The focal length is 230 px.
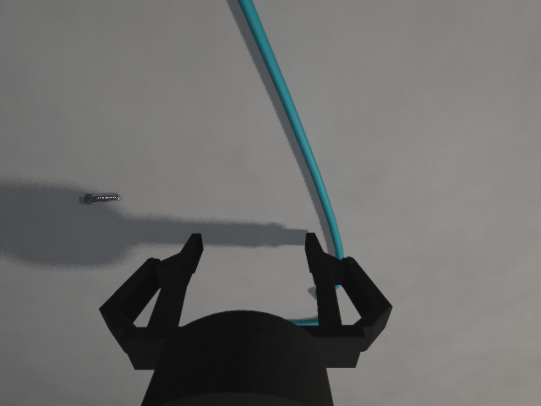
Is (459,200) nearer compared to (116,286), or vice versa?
(459,200)

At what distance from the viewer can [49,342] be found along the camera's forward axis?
0.792 feet

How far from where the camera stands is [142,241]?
0.176 m

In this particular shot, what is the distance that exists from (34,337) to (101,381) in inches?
3.86

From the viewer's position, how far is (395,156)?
0.142 metres

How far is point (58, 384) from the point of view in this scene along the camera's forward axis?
284 mm

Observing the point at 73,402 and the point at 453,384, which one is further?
the point at 73,402

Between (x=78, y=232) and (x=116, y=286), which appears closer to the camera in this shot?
(x=78, y=232)

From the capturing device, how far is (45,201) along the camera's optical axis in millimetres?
159

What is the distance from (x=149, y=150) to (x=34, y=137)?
67mm

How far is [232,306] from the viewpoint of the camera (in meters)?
0.212

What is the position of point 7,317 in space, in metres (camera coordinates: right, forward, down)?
(-0.251, 0.221, 0.109)

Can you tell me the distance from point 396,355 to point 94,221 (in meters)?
0.313

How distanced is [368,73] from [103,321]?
29.7cm

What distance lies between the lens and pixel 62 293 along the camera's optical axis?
20.4cm

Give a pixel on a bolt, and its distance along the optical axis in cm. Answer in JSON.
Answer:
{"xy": [91, 199], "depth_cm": 15.2}

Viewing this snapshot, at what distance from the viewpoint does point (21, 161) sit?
0.145 m

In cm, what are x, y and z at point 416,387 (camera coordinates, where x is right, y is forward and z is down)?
(17.8, 28.3, 22.5)
